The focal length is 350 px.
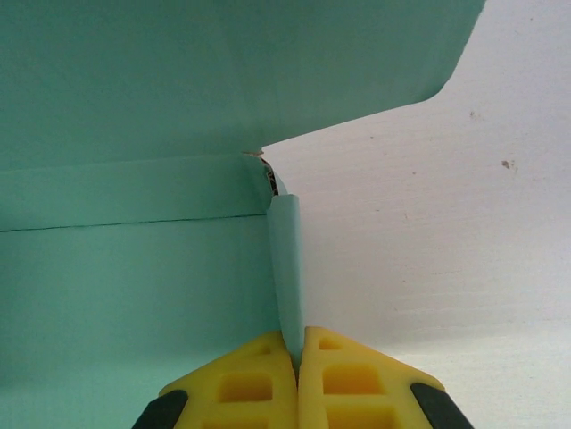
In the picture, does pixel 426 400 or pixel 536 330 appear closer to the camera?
pixel 426 400

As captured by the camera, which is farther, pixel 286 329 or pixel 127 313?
pixel 127 313

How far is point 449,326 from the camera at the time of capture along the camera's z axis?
0.373ft

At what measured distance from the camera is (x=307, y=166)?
0.121m

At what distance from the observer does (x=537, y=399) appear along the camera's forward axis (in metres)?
0.110

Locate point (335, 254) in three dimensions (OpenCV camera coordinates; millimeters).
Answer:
(16, 14, 118)

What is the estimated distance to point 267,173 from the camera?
10.5 centimetres

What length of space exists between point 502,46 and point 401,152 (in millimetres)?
50

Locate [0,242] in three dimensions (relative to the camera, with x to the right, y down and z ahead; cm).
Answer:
(-10.5, 1.1, 12.6)

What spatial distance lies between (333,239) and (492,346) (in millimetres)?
62

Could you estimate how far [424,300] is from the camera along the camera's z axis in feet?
0.376

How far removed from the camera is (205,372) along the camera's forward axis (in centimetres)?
7.1

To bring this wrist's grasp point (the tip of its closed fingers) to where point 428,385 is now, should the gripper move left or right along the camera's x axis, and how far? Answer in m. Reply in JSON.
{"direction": "right", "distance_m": 0.025}

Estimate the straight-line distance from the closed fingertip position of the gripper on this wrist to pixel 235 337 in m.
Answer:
0.030

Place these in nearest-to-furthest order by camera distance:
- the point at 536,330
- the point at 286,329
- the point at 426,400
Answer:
1. the point at 426,400
2. the point at 286,329
3. the point at 536,330

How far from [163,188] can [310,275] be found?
5.5 centimetres

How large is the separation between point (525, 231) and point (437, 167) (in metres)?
0.035

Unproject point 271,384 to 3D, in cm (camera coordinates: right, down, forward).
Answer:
(-0.3, 3.3, 6.8)

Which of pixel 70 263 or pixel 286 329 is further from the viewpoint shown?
pixel 70 263

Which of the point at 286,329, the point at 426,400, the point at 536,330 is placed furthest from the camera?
the point at 536,330

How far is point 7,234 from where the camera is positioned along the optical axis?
0.126 m

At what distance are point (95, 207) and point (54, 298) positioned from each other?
3.9 centimetres

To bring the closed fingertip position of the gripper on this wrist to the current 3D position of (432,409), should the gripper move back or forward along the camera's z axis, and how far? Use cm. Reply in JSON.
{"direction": "back", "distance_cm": 3.8}

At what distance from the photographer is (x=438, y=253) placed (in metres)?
0.115

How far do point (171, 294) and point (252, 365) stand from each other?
5.7 cm

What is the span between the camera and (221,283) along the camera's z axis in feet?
0.389

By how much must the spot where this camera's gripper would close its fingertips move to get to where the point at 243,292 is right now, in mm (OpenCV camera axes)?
(-16, -9, 24)
